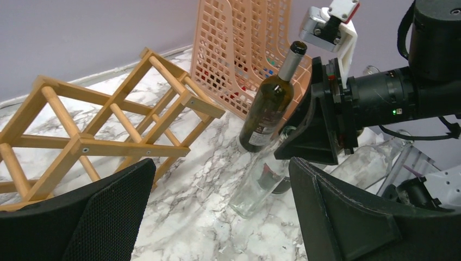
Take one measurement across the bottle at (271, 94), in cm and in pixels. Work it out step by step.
Real size ≈ 6.7 cm
Opposite edges: (259, 88), (288, 103)
Size in the image = √((288 − 259)² + (103 − 88)²) = 33 px
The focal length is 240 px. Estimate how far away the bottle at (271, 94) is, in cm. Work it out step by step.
Distance = focal length × real size ÷ size in the image = 240 × 6.7 ÷ 33 = 48.7 cm
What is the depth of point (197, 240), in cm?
45.1
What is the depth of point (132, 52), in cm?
69.0
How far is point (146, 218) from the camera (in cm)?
45.3
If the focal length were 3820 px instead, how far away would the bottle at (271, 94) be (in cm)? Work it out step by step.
Distance = focal length × real size ÷ size in the image = 3820 × 6.7 ÷ 33 = 775.6 cm
